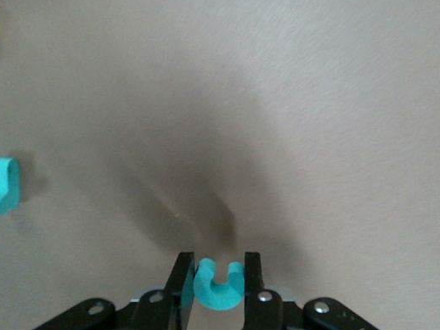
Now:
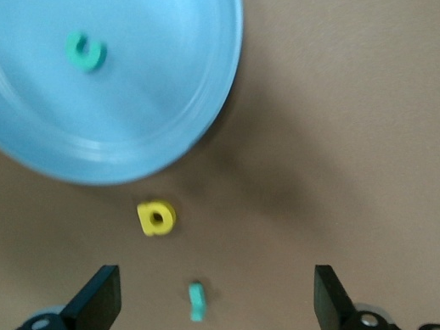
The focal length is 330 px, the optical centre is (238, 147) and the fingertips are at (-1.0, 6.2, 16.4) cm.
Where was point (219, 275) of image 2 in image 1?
[53, 154]
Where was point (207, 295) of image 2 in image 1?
[23, 180]
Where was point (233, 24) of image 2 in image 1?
out of view
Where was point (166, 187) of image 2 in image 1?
out of view
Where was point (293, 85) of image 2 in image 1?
out of view
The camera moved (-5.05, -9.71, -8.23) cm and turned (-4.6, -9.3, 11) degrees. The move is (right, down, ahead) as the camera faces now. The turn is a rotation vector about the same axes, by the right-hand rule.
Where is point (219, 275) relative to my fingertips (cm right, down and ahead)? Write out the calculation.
Same point in image 1: (53, 154)
Lens distortion: small
With the camera's turn undone = (53, 154) rotated by (4.6, 9.3, -11) degrees = (120, 156)
Disparity in y = 156 − 275 = -119 px
Pixels from centre = 156 − 147 = 9 px
Depth = (focal length × move down − pixels from centre × move ahead) ÷ disparity = (330 × (-9.71) − 9 × (-8.23)) ÷ (-119) = (-3204.3 − (-74.07)) ÷ (-119) = -3130.23 ÷ (-119) = 26.3 cm
Right of the camera = (x − centre x) × depth ÷ focal length = (219 − 238) × 26.3 ÷ 330 = -1.5 cm
Down from the camera = (y − centre y) × depth ÷ focal length = (275 − 147) × 26.3 ÷ 330 = 10.2 cm
Offset = (right, down, depth) − fingertips = (-1.5, 10.2, 26.3) − (-1.0, 6.2, 16.4) = (-0.5, 4.0, 9.9) cm
If I closed now, would that point be between the fingertips? no
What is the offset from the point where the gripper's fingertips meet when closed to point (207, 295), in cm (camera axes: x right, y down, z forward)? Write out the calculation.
Same point in image 1: (23, 180)
Lens distortion: small
With the camera's turn undone = (23, 180) rotated by (4.6, 9.3, -11) degrees = (100, 184)
Disparity in y = 184 − 295 = -111 px
Pixels from centre = 184 − 147 = 37 px
Depth = (focal length × move down − pixels from centre × move ahead) ÷ disparity = (330 × (-9.71) − 37 × (-8.23)) ÷ (-111) = (-3204.3 − (-304.51)) ÷ (-111) = -2899.79 ÷ (-111) = 26.1 cm
Right of the camera = (x − centre x) × depth ÷ focal length = (207 − 238) × 26.1 ÷ 330 = -2.5 cm
Down from the camera = (y − centre y) × depth ÷ focal length = (295 − 147) × 26.1 ÷ 330 = 11.7 cm
Offset = (right, down, depth) − fingertips = (-2.5, 11.7, 26.1) − (-1.0, 6.2, 16.4) = (-1.5, 5.5, 9.7) cm
If I closed now, would that point be between the fingertips? no
